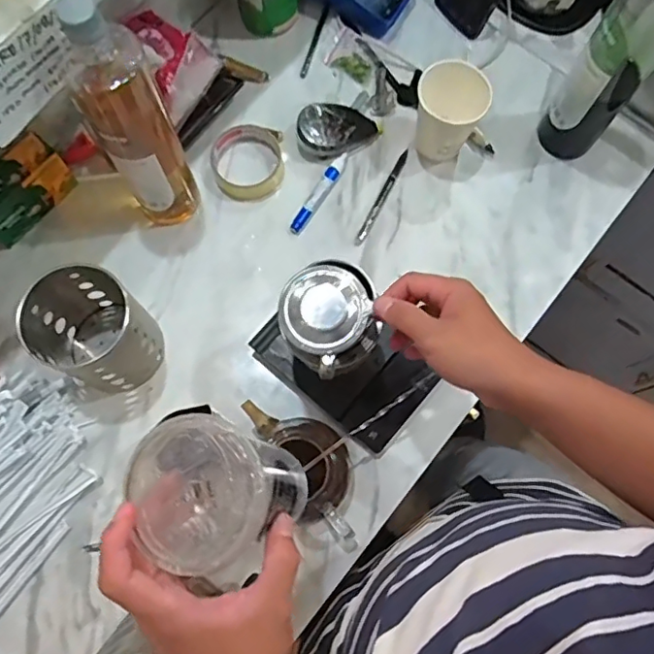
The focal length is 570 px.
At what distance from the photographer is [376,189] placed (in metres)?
0.692

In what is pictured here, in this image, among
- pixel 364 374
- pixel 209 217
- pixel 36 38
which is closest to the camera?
pixel 36 38

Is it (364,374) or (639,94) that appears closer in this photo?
(364,374)

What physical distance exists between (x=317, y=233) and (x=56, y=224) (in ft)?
1.013

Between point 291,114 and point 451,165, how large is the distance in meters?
0.205

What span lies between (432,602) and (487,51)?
68.2 centimetres

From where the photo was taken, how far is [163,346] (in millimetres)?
635

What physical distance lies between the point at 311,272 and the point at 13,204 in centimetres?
37.4

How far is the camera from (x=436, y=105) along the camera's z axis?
626mm

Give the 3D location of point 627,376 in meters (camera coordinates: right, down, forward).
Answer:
(0.610, 0.104, 1.144)

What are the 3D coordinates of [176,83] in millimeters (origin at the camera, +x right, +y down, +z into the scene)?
(-166, -265, 643)

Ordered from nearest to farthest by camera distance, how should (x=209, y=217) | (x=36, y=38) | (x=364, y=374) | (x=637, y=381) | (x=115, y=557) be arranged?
(x=115, y=557)
(x=36, y=38)
(x=364, y=374)
(x=209, y=217)
(x=637, y=381)

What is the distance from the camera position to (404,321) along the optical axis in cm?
44.5

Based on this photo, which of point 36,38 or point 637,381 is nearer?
point 36,38

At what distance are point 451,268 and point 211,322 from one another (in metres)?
0.285

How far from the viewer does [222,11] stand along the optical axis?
2.462 ft

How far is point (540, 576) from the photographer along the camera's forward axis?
315 mm

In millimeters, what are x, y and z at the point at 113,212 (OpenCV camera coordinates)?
(-253, -134, 682)

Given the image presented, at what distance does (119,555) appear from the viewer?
0.307m

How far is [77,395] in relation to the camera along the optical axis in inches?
24.40

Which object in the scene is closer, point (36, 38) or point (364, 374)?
point (36, 38)

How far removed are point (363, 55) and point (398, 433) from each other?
18.49 inches

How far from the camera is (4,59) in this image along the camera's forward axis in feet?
1.475
